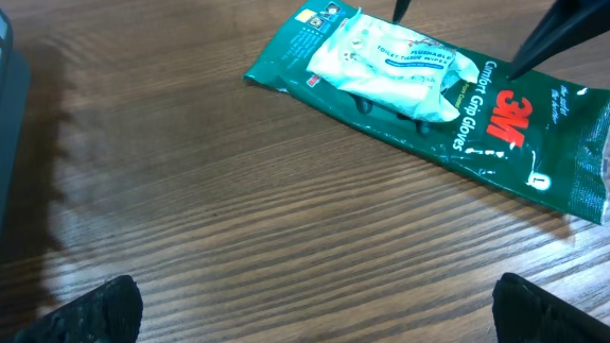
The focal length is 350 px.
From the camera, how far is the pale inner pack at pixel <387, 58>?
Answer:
about 27.3 cm
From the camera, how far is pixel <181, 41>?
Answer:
about 33.4 cm
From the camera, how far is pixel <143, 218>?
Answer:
about 24.6 cm
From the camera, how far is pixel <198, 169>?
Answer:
about 26.5 cm
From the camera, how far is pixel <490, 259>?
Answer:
about 22.8 cm
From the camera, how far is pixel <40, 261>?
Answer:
about 23.2 cm
